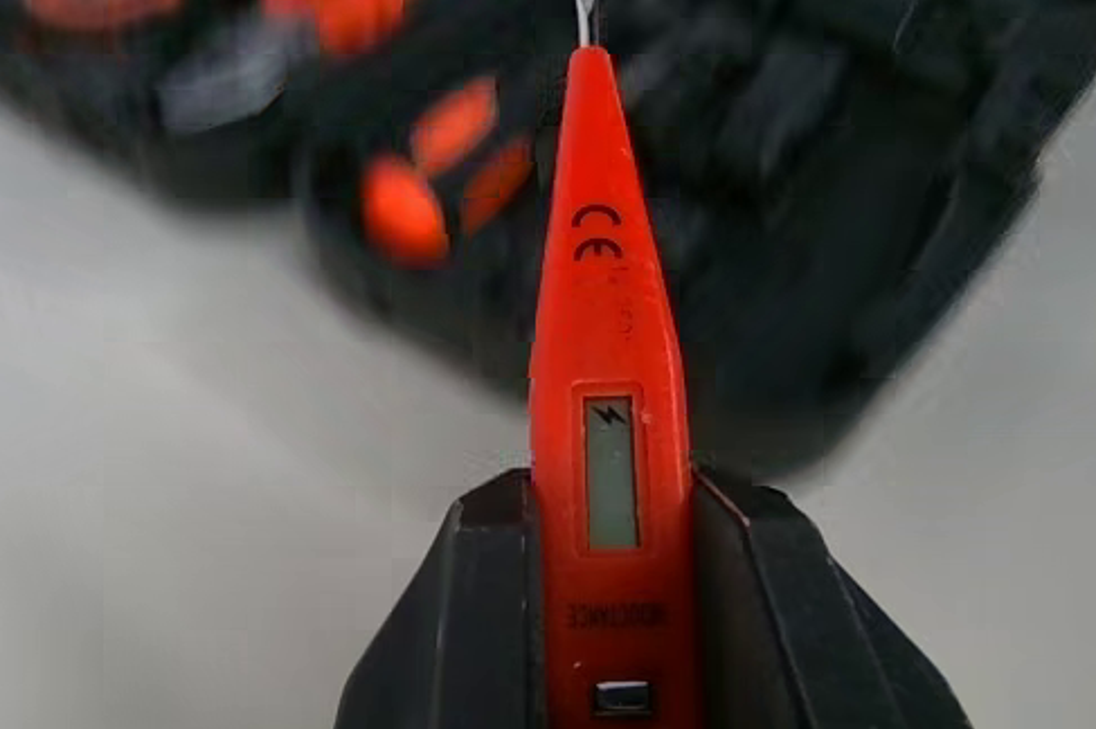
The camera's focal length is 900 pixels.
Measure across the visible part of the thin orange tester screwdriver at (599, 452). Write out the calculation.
Physical size ≈ 1.5 cm
Endpoints: (533, 455), (686, 450)
Size in pixels = √((686 − 533)² + (455 − 450)²) = 153 px
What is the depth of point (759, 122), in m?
0.21
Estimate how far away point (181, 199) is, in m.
0.21
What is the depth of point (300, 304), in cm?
19.1
